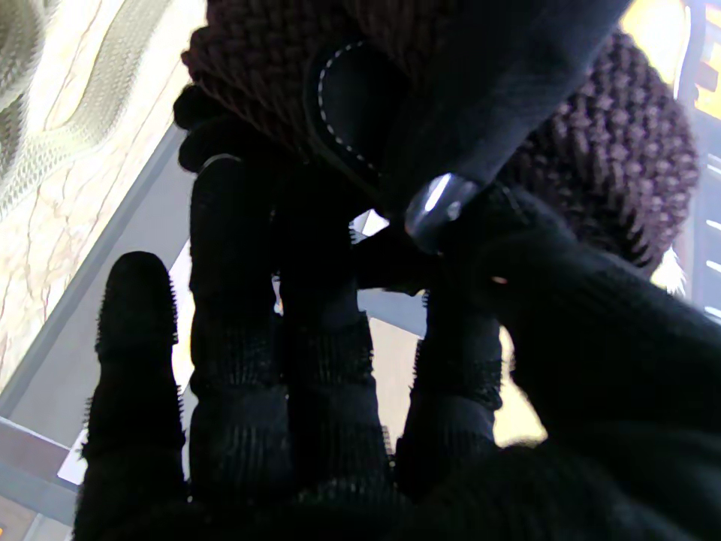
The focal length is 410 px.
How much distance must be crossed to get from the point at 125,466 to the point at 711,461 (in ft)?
0.324

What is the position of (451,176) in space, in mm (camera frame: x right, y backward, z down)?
(17, -78, -17)

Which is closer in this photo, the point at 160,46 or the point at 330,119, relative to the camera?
the point at 330,119

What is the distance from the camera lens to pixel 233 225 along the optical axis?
0.092m

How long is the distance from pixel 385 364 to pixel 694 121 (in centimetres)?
62.8

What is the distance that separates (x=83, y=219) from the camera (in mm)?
366

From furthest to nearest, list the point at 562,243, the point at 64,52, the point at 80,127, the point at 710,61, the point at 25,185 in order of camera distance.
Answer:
the point at 710,61 → the point at 80,127 → the point at 64,52 → the point at 25,185 → the point at 562,243

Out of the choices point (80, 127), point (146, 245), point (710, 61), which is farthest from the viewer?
point (710, 61)

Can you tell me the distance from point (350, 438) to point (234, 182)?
6.6cm

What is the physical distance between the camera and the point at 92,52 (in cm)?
27.4

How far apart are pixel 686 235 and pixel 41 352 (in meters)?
0.782

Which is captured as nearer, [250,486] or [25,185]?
[250,486]

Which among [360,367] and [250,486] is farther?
[360,367]

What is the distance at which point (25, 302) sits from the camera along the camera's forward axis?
0.327 metres

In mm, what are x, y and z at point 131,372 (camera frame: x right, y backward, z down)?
(-58, -99, 26)

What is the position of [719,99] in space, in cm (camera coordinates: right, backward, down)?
(56.8, -70.5, -27.2)

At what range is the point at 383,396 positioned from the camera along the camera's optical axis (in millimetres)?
421

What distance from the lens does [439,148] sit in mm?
76

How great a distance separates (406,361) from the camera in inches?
17.21

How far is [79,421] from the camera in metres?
0.356

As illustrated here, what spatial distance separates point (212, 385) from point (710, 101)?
895 mm

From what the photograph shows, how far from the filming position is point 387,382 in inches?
16.76

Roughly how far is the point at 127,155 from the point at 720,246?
0.752 m
